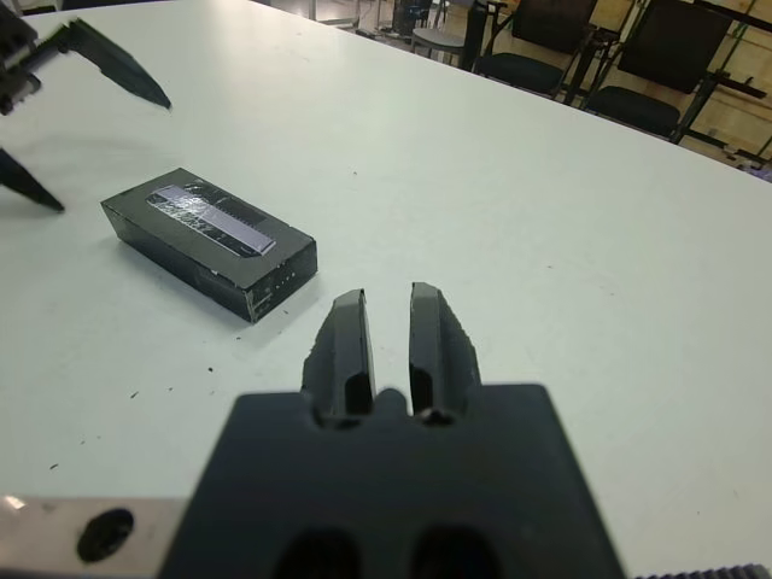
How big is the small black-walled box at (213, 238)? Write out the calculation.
Real span ≈ 12.0 cm
Opposite edges: (133, 188), (296, 290)
Apparent span = √((296 − 133)² + (290 − 188)²) = 192 px
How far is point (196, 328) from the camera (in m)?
0.189
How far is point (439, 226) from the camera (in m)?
0.285
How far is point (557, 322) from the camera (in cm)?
23.2
